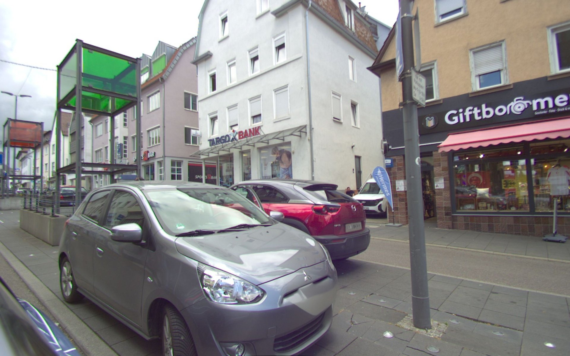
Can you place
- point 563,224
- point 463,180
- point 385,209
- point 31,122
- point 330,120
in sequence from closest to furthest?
1. point 563,224
2. point 463,180
3. point 385,209
4. point 330,120
5. point 31,122

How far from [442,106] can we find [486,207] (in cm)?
371

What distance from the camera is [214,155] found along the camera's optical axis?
19611mm

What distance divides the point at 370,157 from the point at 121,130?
76.7 feet

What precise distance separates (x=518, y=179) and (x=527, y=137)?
2.71m

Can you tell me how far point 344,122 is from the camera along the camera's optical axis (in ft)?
57.4

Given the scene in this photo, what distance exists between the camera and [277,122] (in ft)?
51.9

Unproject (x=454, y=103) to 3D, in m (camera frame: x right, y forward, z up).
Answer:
(6.09, 10.38, 2.51)

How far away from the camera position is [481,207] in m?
10.2

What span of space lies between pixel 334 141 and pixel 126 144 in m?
26.0

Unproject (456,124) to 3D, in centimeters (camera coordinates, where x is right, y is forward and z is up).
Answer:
(609, 1025, 176)

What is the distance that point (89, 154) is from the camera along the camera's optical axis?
125 ft

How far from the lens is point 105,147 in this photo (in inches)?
1299

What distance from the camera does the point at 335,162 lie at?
1637cm

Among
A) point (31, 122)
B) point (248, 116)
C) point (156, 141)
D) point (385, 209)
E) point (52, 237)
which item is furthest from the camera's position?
point (156, 141)

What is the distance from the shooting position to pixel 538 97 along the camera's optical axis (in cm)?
889

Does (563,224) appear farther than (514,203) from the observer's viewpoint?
No

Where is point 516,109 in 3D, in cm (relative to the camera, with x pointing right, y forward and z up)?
(725, 912, 204)

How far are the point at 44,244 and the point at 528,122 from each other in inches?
545

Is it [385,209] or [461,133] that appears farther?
[385,209]

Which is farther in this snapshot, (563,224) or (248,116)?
(248,116)

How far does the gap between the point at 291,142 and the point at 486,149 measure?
8.31 metres

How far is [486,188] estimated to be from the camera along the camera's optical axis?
1020cm
